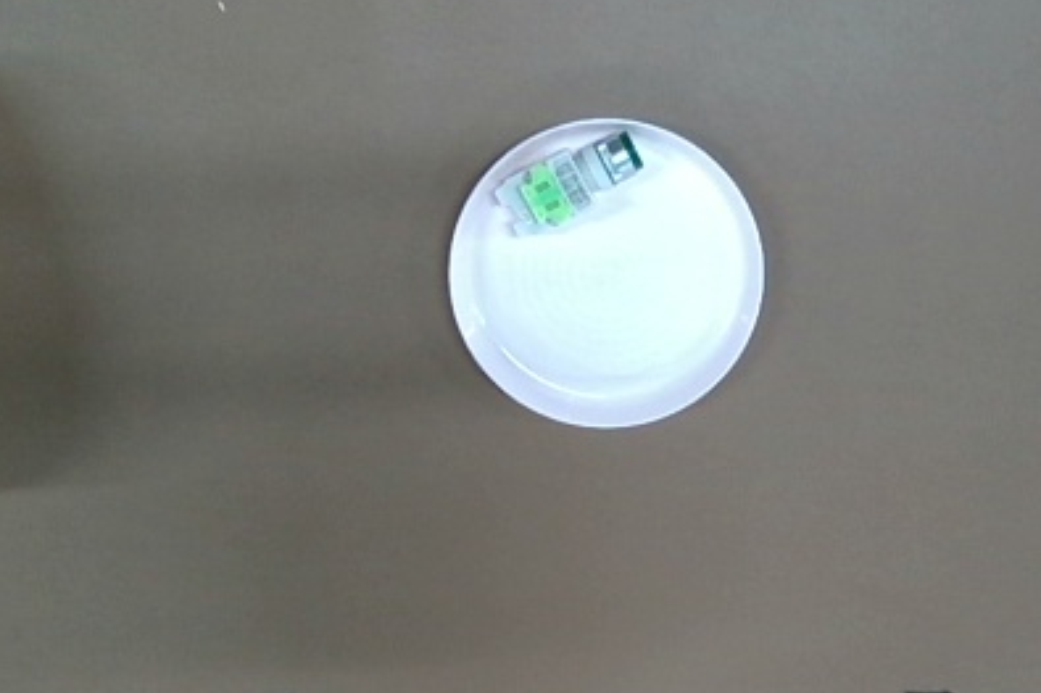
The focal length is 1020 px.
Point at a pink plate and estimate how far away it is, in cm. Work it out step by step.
Position in the image: (610, 275)
Edge pixels: (449, 274), (765, 274)
Span in the image = 765 - 449 = 316 px
Real span ≈ 18.6 cm
Distance from the camera = focal length * real span / span in the image = 1020 * 18.6 / 316 = 60.0 cm
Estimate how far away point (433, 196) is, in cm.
59.8
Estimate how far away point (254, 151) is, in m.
0.58
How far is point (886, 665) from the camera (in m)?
0.70
